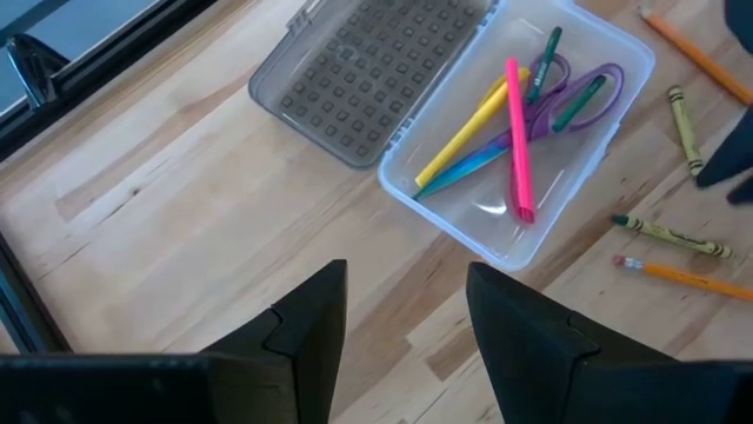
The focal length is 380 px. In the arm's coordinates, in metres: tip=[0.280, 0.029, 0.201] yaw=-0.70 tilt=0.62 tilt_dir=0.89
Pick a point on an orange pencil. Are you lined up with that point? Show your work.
Orange pencil: at (720, 75)
Where the gripper would land if it went straight down: (396, 306)
Error right in the image ≈ 0.281 m
Error up in the image ≈ 0.192 m
Image right, in the arm's axes = (cos(yaw), sin(yaw)) = (cos(-0.70), sin(-0.70)) = (0.765, -0.644)
Image up, in the arm's axes = (-sin(yaw), cos(yaw)) = (0.644, 0.765)
Move = error right * image right + error up * image up = 0.281 * (0.765, -0.644) + 0.192 * (0.644, 0.765) = (0.339, -0.034) m
Goal = tip + move = (0.280, 0.029) + (0.339, -0.034) = (0.619, -0.005) m
Distance to move = sqrt(0.339^2 + (-0.034)^2) = 0.341 m
Lined up (within 0.02 m)? 0.341 >= 0.02, so no
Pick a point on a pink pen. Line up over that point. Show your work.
Pink pen: at (521, 187)
Where the gripper would land if it went straight down: (396, 306)
Error right in the image ≈ 0.100 m
Error up in the image ≈ 0.091 m
Image right, in the arm's axes = (cos(yaw), sin(yaw)) = (cos(-0.70), sin(-0.70)) = (0.765, -0.644)
Image up, in the arm's axes = (-sin(yaw), cos(yaw)) = (0.644, 0.765)
Move = error right * image right + error up * image up = 0.100 * (0.765, -0.644) + 0.091 * (0.644, 0.765) = (0.135, 0.005) m
Goal = tip + move = (0.280, 0.029) + (0.135, 0.005) = (0.415, 0.034) m
Distance to move = sqrt(0.135^2 + 0.005^2) = 0.135 m
Lined up to begin with (within 0.02 m)? 0.135 >= 0.02, so no
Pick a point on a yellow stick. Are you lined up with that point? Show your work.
Yellow stick: at (495, 100)
Where the gripper would land if it went straight down: (396, 306)
Error right in the image ≈ 0.085 m
Error up in the image ≈ 0.168 m
Image right, in the arm's axes = (cos(yaw), sin(yaw)) = (cos(-0.70), sin(-0.70)) = (0.765, -0.644)
Image up, in the arm's axes = (-sin(yaw), cos(yaw)) = (0.644, 0.765)
Move = error right * image right + error up * image up = 0.085 * (0.765, -0.644) + 0.168 * (0.644, 0.765) = (0.173, 0.074) m
Goal = tip + move = (0.280, 0.029) + (0.173, 0.074) = (0.453, 0.103) m
Distance to move = sqrt(0.173^2 + 0.074^2) = 0.188 m
Lined up (within 0.02 m)? 0.188 >= 0.02, so no
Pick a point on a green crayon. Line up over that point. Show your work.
Green crayon: at (714, 249)
Where the gripper would land if it went straight down: (396, 306)
Error right in the image ≈ 0.251 m
Error up in the image ≈ 0.042 m
Image right, in the arm's axes = (cos(yaw), sin(yaw)) = (cos(-0.70), sin(-0.70)) = (0.765, -0.644)
Image up, in the arm's axes = (-sin(yaw), cos(yaw)) = (0.644, 0.765)
Move = error right * image right + error up * image up = 0.251 * (0.765, -0.644) + 0.042 * (0.644, 0.765) = (0.219, -0.130) m
Goal = tip + move = (0.280, 0.029) + (0.219, -0.130) = (0.499, -0.101) m
Distance to move = sqrt(0.219^2 + (-0.130)^2) = 0.255 m
Lined up to begin with (within 0.02 m)? 0.255 >= 0.02, so no
